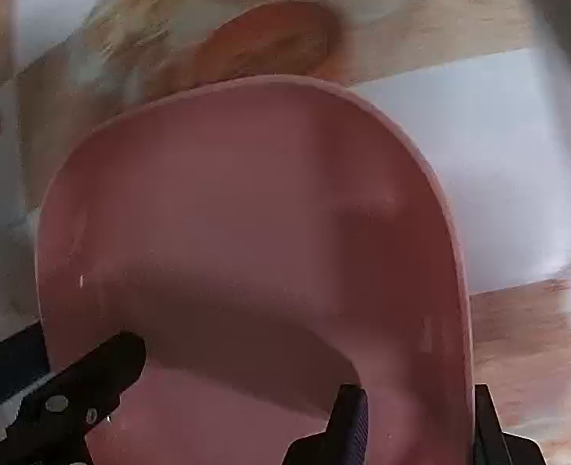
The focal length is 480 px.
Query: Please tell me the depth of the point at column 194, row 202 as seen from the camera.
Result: The depth is 0.140 m.
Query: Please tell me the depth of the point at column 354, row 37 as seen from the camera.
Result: The depth is 0.135 m.
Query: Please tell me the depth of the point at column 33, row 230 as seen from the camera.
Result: The depth is 0.197 m.
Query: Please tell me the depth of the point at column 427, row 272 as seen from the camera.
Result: The depth is 0.115 m.
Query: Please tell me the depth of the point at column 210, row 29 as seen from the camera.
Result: The depth is 0.153 m.
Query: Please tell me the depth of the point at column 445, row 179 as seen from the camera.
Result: The depth is 0.128 m.
